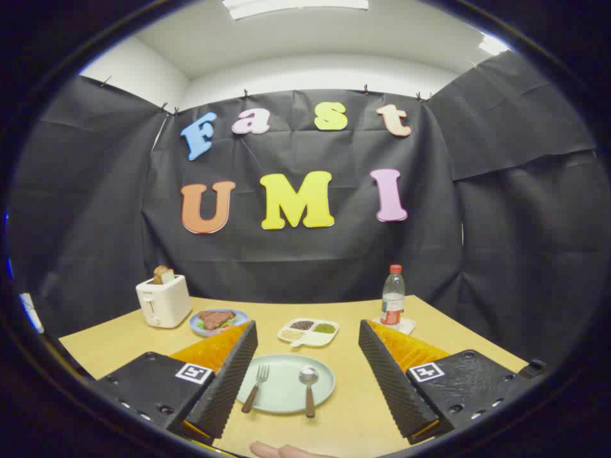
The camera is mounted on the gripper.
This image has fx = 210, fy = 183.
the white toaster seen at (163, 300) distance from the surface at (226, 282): 507 millimeters
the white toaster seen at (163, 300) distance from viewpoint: 460 millimeters
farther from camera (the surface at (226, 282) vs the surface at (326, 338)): the surface at (226, 282)
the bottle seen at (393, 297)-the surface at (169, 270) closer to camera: the bottle seen at (393, 297)
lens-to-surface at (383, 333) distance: 112 millimeters
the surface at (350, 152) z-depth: 1047 millimeters
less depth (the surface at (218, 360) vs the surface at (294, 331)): the surface at (218, 360)
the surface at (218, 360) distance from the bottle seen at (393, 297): 513 millimeters
